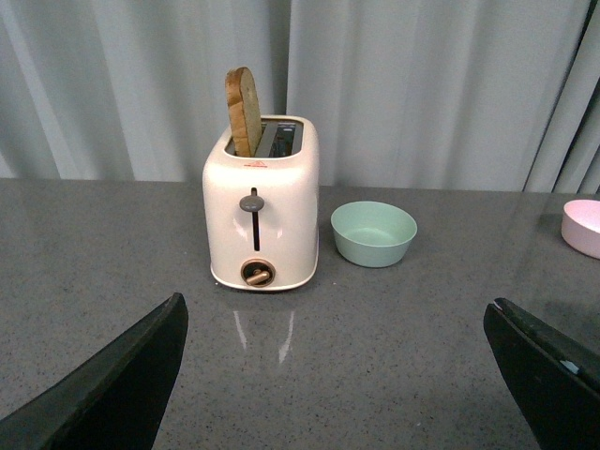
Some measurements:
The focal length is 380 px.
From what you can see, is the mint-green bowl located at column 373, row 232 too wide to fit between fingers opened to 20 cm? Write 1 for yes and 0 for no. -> 0
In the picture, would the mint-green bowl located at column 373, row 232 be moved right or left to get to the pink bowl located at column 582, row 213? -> Right.
